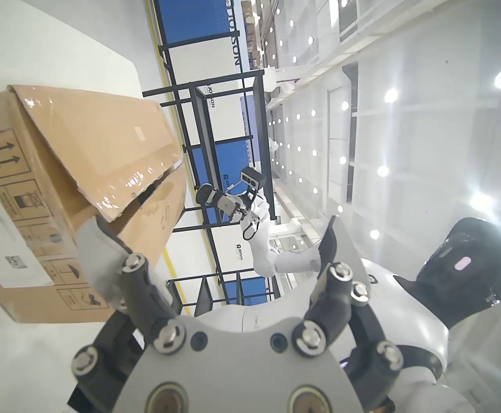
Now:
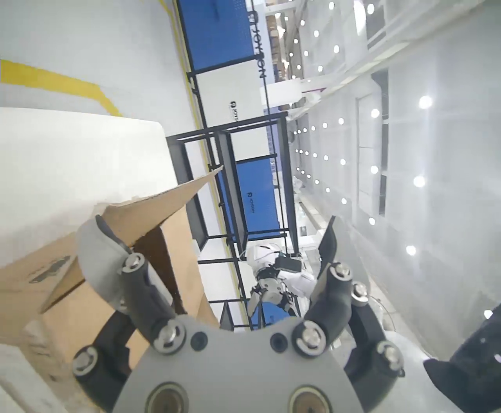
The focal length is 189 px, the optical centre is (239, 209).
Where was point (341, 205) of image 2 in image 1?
[313, 194]
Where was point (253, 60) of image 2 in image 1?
[228, 37]
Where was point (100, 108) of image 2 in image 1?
hidden
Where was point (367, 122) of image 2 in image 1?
[337, 114]
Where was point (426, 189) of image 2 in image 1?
[389, 178]
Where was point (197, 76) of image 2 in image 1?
[170, 50]
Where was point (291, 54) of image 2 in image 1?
[266, 42]
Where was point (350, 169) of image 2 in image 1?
[321, 159]
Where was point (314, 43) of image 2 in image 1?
[289, 33]
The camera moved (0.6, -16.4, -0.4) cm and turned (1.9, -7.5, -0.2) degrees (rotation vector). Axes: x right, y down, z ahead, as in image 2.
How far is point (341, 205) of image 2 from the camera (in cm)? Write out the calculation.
Match in image 1: (313, 194)
Lens distortion: small
Corrected for the turn = (313, 194) rotated by (-1.9, 7.5, 0.2) degrees = (343, 200)
Disparity in y = 200 - 205 = -5 px, too small to triangulate
Estimated depth ~ 598.1 cm
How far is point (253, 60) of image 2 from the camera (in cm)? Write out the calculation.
Match in image 1: (228, 37)
Lens distortion: too large to triangulate
Estimated depth ~ 260.9 cm
